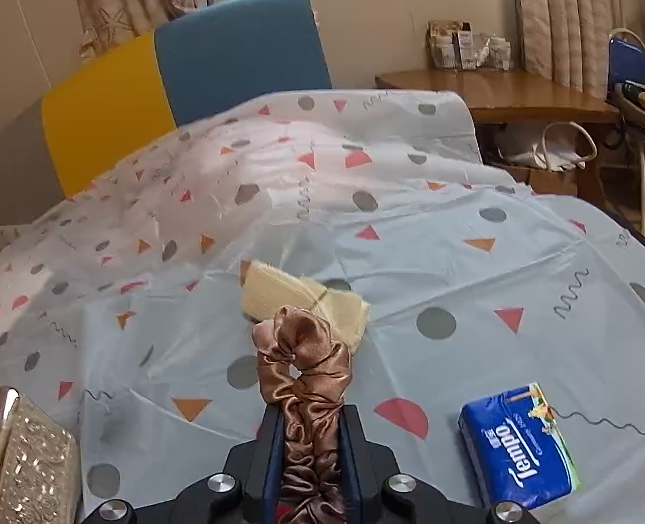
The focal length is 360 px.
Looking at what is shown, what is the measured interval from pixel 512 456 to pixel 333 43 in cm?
114.7

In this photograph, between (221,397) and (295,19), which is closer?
(221,397)

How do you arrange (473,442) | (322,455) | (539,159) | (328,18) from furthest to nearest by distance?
(328,18)
(539,159)
(473,442)
(322,455)

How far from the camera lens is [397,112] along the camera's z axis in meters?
0.572

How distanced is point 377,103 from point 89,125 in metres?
0.707

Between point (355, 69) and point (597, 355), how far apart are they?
1.076 m

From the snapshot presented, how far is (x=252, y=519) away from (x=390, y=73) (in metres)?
1.204

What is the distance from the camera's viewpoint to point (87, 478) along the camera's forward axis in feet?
0.614

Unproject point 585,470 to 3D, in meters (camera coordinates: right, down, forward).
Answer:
(0.163, 0.116, 0.142)

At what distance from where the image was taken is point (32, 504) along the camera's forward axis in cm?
12.5

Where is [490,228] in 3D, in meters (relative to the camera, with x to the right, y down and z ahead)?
(0.172, -0.039, 0.337)

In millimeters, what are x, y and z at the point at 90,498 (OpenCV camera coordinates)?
(-172, 165, 174)

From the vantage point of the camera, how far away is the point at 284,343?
120 millimetres

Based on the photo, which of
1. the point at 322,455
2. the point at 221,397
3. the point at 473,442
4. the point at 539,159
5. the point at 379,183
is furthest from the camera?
the point at 539,159

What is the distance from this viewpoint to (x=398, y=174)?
44.3 centimetres

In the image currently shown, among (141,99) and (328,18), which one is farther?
(328,18)

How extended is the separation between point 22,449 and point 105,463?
7.7cm

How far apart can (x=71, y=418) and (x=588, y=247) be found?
1.734ft

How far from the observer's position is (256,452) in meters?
0.084

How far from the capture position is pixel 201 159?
496mm

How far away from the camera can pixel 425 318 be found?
26.5cm

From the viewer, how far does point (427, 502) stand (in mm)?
64

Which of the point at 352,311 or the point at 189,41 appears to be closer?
the point at 352,311
